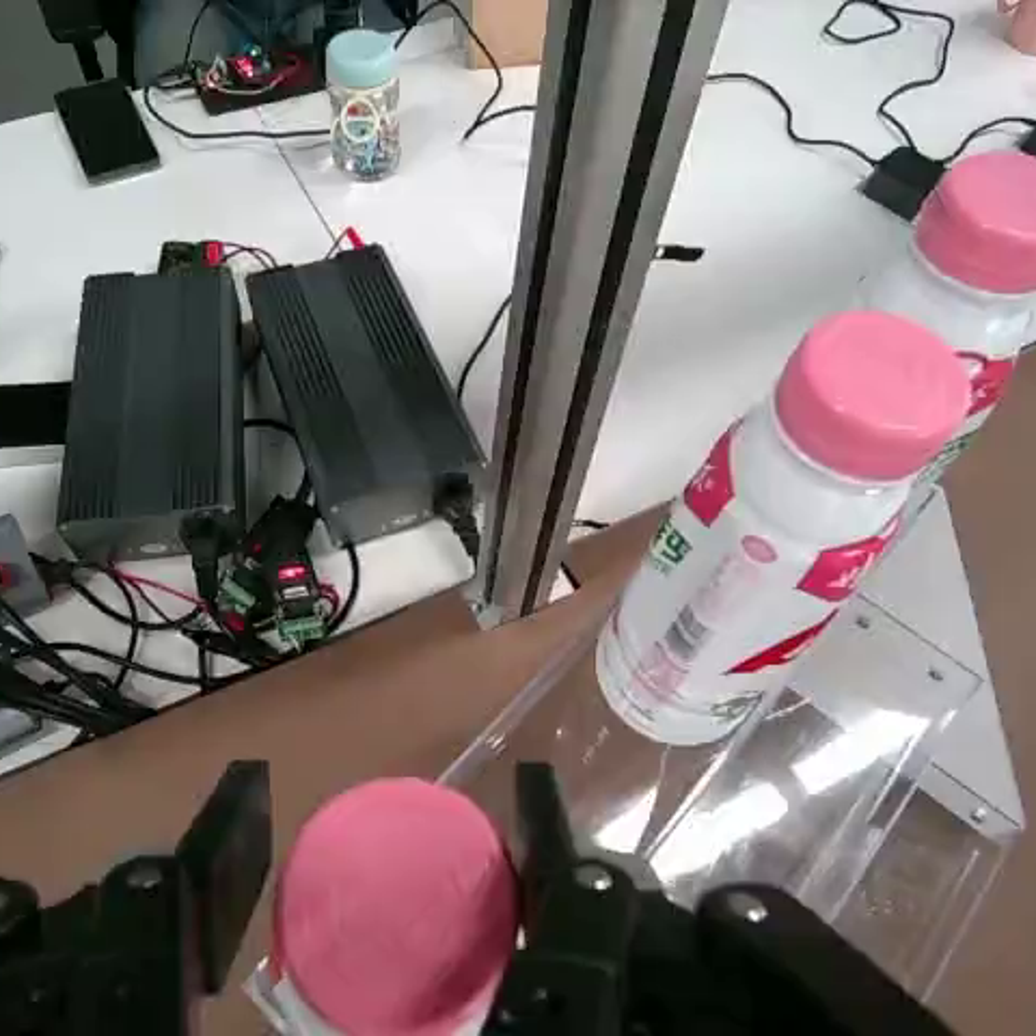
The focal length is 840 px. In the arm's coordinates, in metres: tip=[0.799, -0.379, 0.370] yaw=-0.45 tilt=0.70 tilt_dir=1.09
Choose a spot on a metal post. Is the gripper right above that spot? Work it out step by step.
Metal post: at (622, 74)
Where the gripper would land: (393, 801)
Gap right in the image ≈ 0.060 m
Gap up in the image ≈ 0.199 m
Image right, in the arm's axes = (cos(yaw), sin(yaw)) = (cos(-0.45), sin(-0.45)) = (0.900, -0.435)
Image up, in the arm's axes = (-sin(yaw), cos(yaw)) = (0.435, 0.900)
Move = gap right × image right + gap up × image up = 0.060 × (0.900, -0.435) + 0.199 × (0.435, 0.900) = (0.141, 0.153) m
Target = tip + move = (0.799, -0.379) + (0.141, 0.153) = (0.940, -0.226) m
Distance to move = √(0.141² + 0.153²) = 0.208 m
Lined up (within 0.02 m)? 0.208 ≥ 0.02, so no
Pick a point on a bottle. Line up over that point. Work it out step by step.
Bottle: at (1006, 216)
Where the gripper would land: (393, 801)
Gap right in the image ≈ 0.156 m
Gap up in the image ≈ 0.146 m
Image right, in the arm's axes = (cos(yaw), sin(yaw)) = (cos(-0.45), sin(-0.45)) = (0.900, -0.435)
Image up, in the arm's axes = (-sin(yaw), cos(yaw)) = (0.435, 0.900)
Move = gap right × image right + gap up × image up = 0.156 × (0.900, -0.435) + 0.146 × (0.435, 0.900) = (0.204, 0.064) m
Target = tip + move = (0.799, -0.379) + (0.204, 0.064) = (1.003, -0.315) m
Distance to move = √(0.204² + 0.064²) = 0.214 m
Already lined up (within 0.02 m)? 0.214 ≥ 0.02, so no
